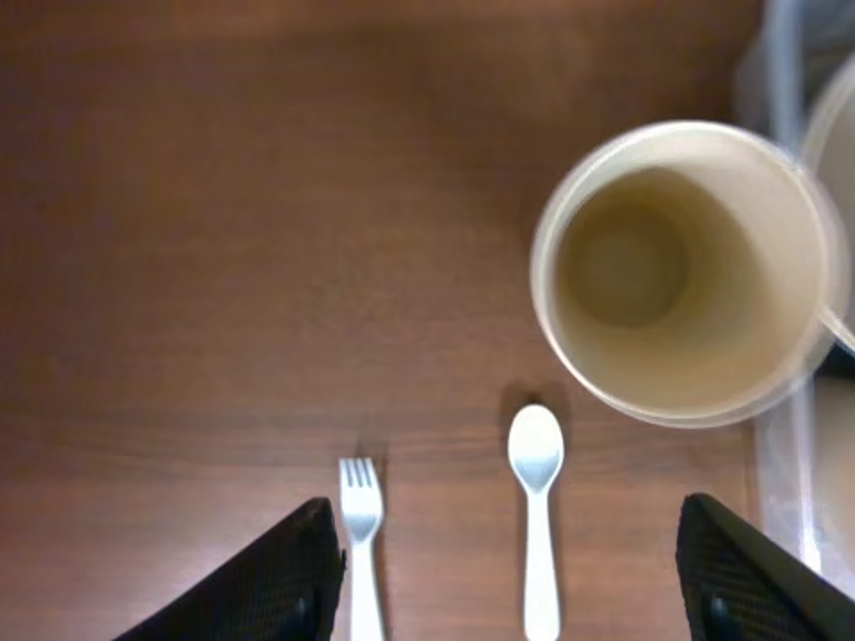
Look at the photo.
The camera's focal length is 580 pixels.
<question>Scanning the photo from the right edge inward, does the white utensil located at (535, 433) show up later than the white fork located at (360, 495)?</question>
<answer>No</answer>
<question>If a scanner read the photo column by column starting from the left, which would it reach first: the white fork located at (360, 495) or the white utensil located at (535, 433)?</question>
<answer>The white fork</answer>
